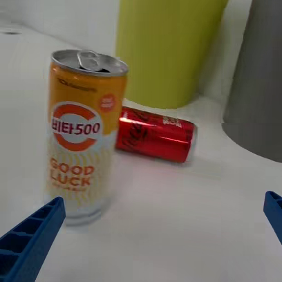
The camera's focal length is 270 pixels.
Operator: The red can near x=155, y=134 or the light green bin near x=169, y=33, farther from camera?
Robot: light green bin
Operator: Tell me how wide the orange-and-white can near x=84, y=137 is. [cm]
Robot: 4.7
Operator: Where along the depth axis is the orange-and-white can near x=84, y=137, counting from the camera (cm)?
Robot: 18.3
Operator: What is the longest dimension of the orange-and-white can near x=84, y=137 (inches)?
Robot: 5.4
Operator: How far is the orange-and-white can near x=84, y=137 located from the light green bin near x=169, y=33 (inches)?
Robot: 11.5
